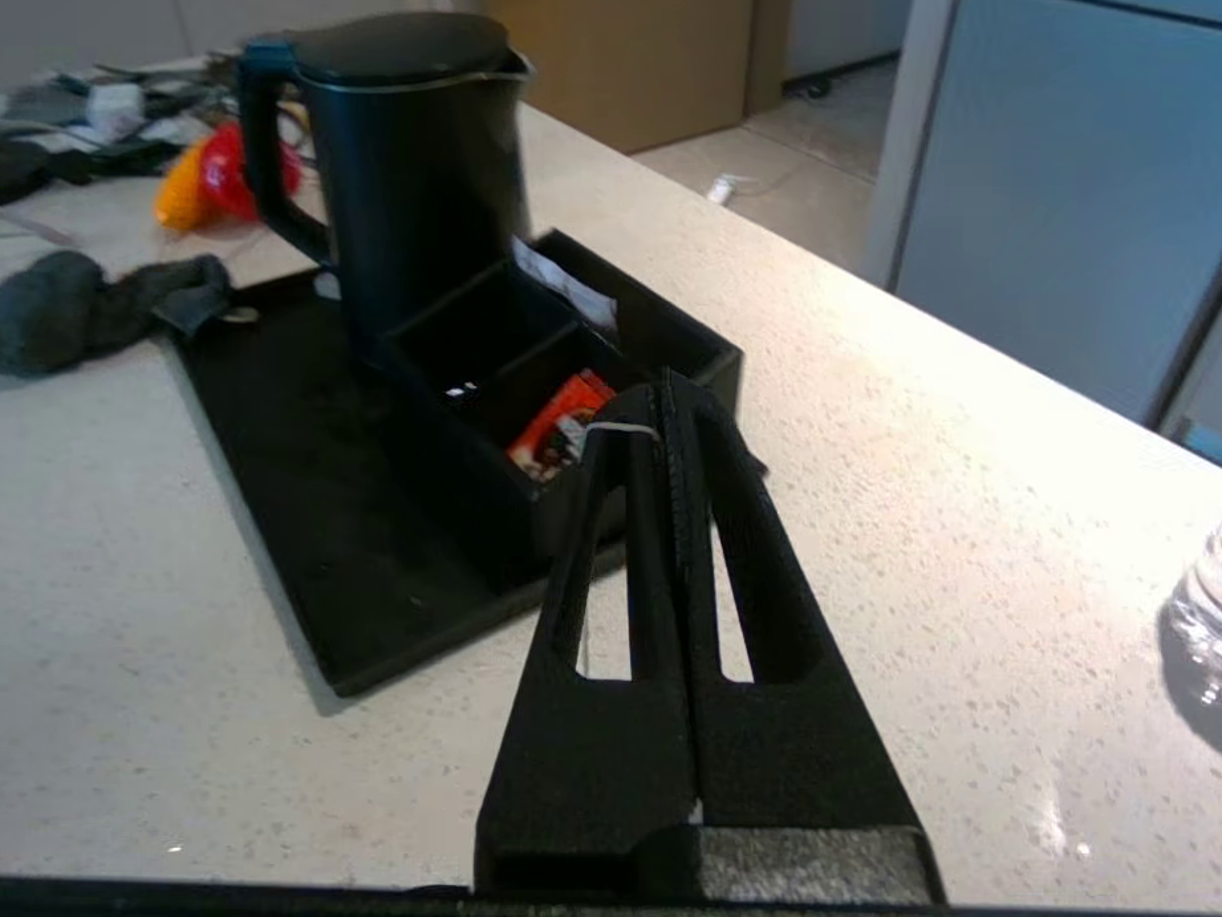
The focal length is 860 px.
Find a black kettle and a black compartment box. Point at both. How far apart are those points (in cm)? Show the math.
Black kettle: at (406, 78), depth ≈ 43.4 cm
Black compartment box: at (465, 423), depth ≈ 41.3 cm
Gap in the image plane ≈ 18.0 cm
Depth gap = 43.4 - 41.3 = 2.1 cm
Total distance = sqrt(gap in the image plane^2 + depth gap^2) = sqrt(18.0^2 + 2.1^2) = 18.1 cm
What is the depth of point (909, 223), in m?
1.651
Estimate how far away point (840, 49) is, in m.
2.927
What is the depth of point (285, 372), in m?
0.559
